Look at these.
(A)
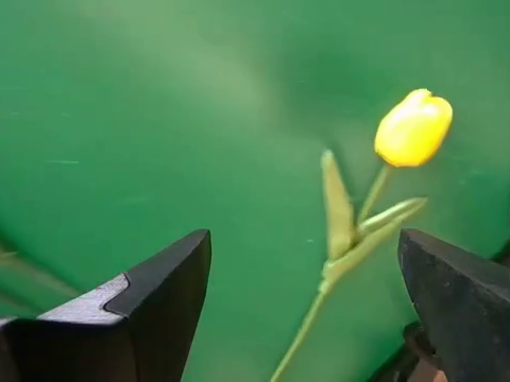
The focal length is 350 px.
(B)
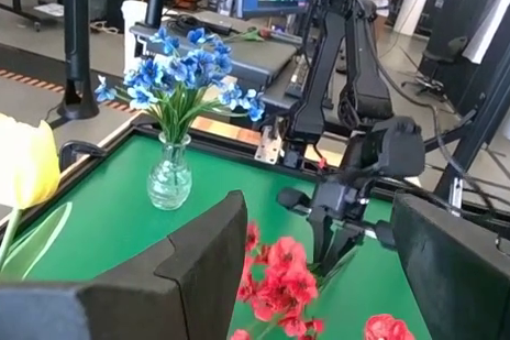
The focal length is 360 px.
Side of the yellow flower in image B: left.
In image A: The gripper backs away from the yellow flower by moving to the left.
